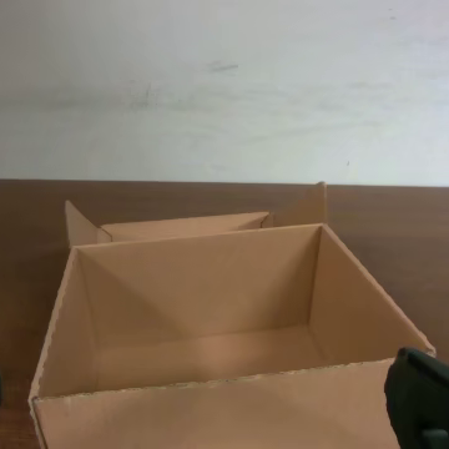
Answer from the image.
**Question:** How far does the hand need to go straight ahead to be even with the box @ (227, 336)?
(1) 0.748 meters
(2) 0.199 meters
(3) 0.481 meters
(4) 0.309 meters
**Answer:** 2

**Question:** What lateral offset separates the box @ (227, 336) from the gripper's fingertips?
(1) left: 0.024 meters
(2) right: 0.024 meters
**Answer:** 2

